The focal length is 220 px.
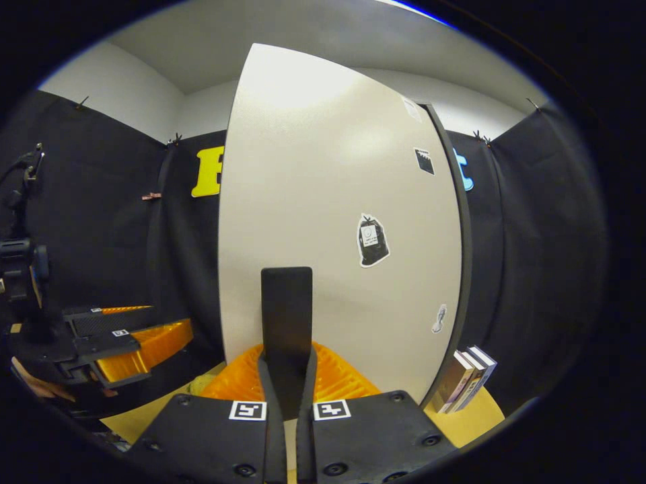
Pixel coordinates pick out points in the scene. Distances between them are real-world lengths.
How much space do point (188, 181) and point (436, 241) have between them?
0.991 metres

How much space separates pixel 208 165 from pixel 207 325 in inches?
32.00

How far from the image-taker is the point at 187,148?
838 millimetres

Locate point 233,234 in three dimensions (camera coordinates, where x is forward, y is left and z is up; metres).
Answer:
(0.140, 0.062, 0.006)

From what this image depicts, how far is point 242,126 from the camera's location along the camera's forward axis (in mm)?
149

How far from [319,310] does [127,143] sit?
3.774ft

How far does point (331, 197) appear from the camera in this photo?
0.175 metres

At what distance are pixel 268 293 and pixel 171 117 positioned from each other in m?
1.527

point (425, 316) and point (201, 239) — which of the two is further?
point (201, 239)

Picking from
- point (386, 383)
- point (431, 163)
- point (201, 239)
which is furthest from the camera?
point (201, 239)

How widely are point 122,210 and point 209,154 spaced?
0.500m

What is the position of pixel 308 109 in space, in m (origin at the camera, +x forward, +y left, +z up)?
(0.177, 0.008, 0.150)

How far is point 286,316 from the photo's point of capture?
0.397ft

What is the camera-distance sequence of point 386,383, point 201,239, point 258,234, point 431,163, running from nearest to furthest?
point 258,234
point 386,383
point 431,163
point 201,239

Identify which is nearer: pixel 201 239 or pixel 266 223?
pixel 266 223

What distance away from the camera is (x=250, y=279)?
0.141 m

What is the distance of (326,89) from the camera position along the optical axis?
7.43 inches

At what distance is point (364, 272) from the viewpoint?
0.179 metres

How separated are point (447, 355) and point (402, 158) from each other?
0.316 metres

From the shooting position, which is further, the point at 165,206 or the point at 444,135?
the point at 165,206

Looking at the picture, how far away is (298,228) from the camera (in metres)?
0.163

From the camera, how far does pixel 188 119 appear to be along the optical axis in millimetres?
906

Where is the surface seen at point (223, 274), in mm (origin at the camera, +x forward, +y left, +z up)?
(133, 67, -25)
